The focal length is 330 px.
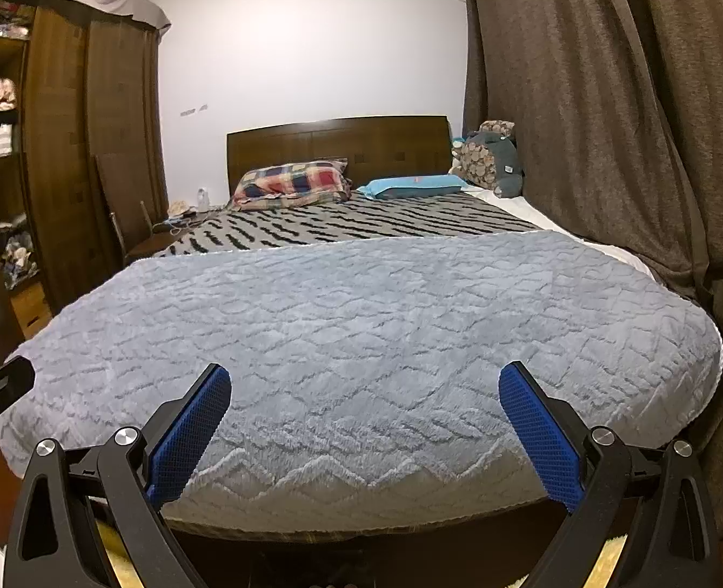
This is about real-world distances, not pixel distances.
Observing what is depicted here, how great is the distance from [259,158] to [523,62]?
167.1cm

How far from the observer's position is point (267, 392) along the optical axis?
38.5 cm

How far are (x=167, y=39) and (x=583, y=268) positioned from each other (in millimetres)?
2821

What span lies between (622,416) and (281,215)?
5.157ft

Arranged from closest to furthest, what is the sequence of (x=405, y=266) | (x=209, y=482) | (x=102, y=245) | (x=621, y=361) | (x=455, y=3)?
(x=209, y=482) → (x=621, y=361) → (x=405, y=266) → (x=102, y=245) → (x=455, y=3)

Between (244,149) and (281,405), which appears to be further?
(244,149)

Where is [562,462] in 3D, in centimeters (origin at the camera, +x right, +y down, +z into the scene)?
(5.3, 4.5, 6.8)

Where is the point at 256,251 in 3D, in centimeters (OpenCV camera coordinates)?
(-31.0, -12.5, 95.2)

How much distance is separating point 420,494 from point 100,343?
0.59 metres

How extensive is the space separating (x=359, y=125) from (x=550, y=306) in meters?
1.84

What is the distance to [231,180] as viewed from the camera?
2016 mm

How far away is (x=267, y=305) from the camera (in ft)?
2.04

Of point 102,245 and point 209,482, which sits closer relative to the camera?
point 209,482

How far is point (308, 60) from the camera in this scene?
70.77 inches

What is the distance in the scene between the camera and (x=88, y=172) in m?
1.24

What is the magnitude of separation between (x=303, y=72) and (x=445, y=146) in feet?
3.55

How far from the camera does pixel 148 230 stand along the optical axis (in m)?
1.75

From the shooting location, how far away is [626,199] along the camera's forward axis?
0.81m

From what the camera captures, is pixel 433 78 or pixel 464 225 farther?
pixel 433 78

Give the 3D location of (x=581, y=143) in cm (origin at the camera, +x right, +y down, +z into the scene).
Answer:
(80.5, -53.4, 92.8)

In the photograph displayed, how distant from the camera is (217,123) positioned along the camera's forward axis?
6.303 feet

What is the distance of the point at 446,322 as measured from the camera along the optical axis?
502 millimetres

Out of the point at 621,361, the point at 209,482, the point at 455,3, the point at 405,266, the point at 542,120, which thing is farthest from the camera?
the point at 455,3
